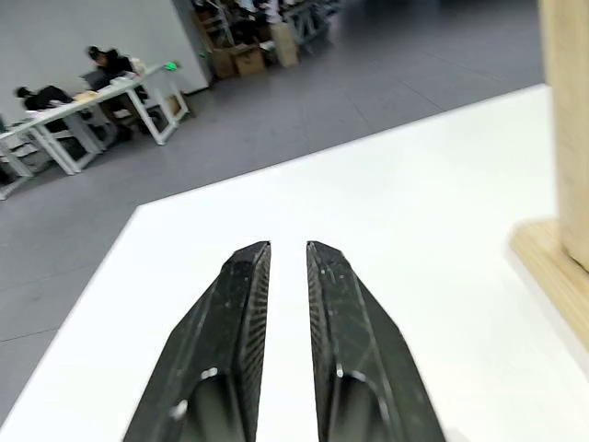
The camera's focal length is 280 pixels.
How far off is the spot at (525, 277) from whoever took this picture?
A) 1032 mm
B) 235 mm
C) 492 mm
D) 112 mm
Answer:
B) 235 mm
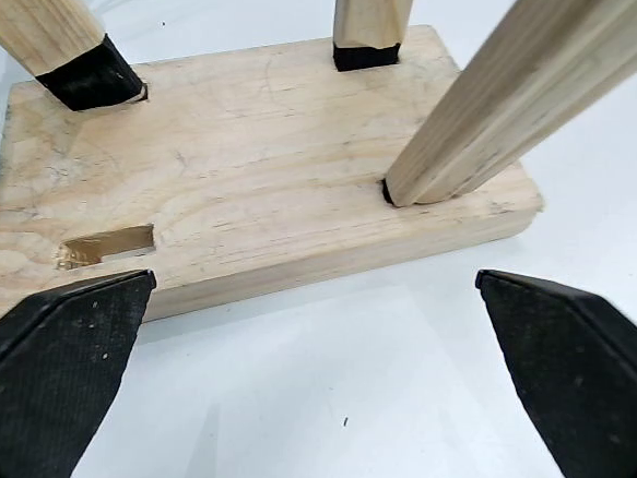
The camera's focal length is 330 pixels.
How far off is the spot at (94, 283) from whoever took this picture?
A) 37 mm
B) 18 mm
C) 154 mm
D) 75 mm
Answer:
D) 75 mm
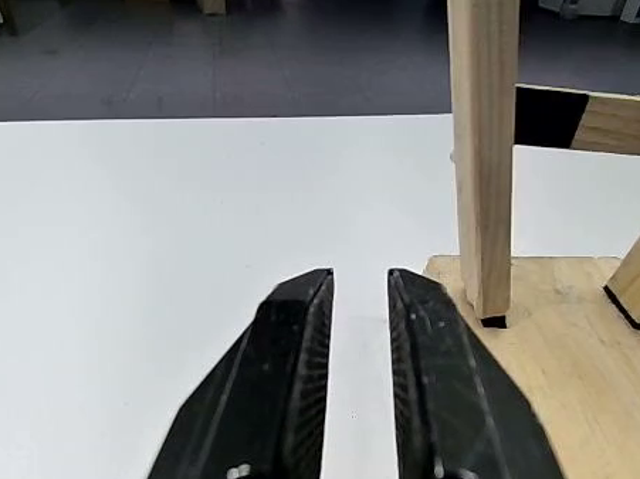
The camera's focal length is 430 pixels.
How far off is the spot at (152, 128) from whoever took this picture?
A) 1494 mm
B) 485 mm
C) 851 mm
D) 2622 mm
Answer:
B) 485 mm
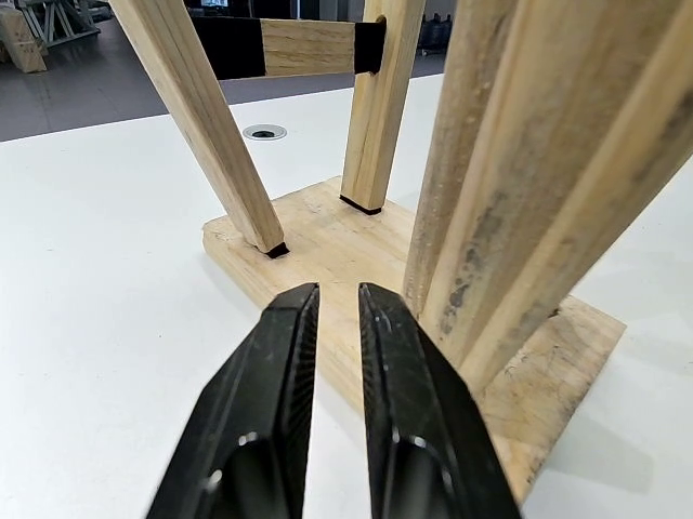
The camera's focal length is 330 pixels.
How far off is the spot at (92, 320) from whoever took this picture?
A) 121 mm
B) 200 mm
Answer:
B) 200 mm
